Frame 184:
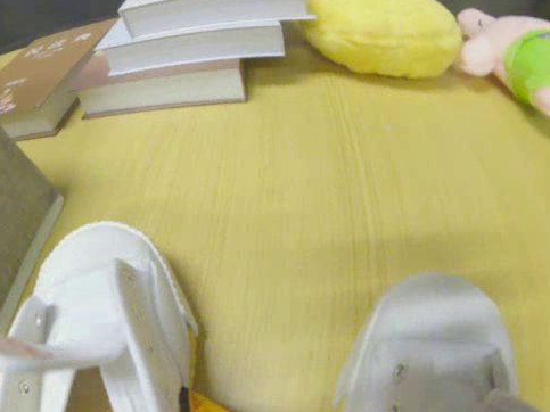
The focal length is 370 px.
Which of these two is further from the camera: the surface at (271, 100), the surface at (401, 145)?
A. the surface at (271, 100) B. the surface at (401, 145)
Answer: A.
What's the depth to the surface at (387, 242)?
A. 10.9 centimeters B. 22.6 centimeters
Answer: B.
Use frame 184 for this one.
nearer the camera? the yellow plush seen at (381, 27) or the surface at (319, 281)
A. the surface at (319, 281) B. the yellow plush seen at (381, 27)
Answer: A.
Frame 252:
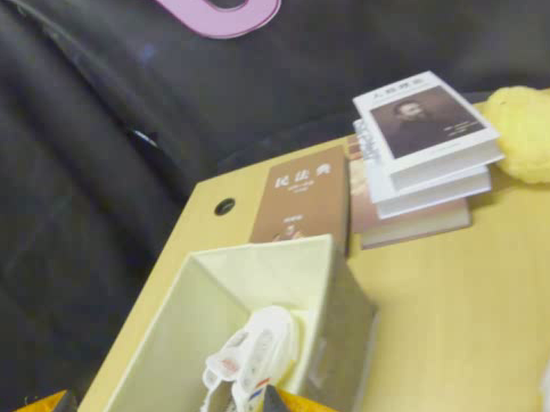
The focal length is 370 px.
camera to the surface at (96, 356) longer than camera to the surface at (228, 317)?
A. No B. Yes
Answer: B.
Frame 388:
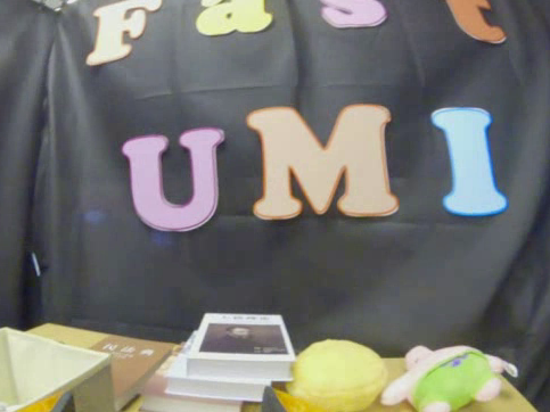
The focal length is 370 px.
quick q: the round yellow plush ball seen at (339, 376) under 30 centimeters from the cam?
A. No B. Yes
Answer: A.
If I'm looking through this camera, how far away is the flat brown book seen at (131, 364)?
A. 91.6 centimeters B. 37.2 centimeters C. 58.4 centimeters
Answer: C.
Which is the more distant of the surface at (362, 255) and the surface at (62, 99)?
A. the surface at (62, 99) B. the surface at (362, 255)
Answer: A.
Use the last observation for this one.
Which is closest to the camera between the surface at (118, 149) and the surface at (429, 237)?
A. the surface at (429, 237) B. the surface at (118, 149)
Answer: A.
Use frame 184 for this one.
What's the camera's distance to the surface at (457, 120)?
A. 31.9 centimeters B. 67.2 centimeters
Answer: A.
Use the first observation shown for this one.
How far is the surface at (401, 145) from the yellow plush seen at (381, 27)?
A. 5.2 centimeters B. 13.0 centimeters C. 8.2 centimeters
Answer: B.
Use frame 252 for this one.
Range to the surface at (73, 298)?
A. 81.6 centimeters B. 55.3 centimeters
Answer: A.
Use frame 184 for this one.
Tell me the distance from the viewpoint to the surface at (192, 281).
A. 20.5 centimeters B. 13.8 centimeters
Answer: A.
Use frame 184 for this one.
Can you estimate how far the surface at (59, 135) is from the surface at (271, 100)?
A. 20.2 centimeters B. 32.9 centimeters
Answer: A.
